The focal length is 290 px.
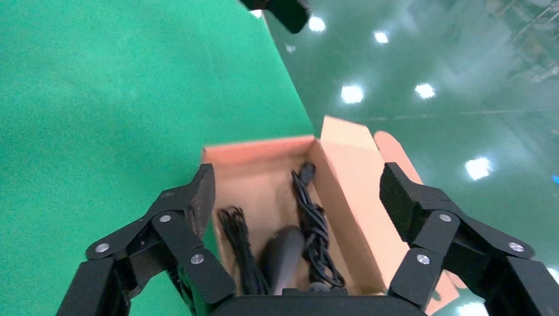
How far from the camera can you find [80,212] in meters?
0.34

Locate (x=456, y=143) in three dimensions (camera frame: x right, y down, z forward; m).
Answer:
(0.406, -0.040, 0.662)

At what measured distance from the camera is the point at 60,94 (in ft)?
1.34

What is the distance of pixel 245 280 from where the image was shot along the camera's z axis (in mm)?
333

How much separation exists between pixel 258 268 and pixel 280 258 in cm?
3.0

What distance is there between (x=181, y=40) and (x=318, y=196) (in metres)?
0.39

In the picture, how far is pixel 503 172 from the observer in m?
0.66

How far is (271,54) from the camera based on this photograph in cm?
60.3

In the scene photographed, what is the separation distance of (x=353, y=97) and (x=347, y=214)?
0.33 metres

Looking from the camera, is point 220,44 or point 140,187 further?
point 220,44

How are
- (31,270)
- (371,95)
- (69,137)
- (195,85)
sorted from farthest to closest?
(371,95), (195,85), (69,137), (31,270)

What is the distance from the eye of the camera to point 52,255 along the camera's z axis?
0.31 m

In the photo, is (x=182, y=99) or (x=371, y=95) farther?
(x=371, y=95)

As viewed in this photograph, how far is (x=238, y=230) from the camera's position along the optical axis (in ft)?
1.22

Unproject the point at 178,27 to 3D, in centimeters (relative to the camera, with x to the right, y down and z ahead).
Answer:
(-20.0, -26.2, 55.8)

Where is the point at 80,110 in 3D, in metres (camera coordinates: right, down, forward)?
(-0.285, -0.072, 0.405)

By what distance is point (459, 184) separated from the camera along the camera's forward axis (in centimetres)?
59.0

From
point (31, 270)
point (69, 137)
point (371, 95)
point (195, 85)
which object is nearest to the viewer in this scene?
point (31, 270)

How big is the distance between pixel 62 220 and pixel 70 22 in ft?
1.16

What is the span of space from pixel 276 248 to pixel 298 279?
0.05m

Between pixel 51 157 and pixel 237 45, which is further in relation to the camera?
pixel 237 45

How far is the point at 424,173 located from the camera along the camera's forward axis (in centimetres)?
57.0

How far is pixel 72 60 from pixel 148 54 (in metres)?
0.11
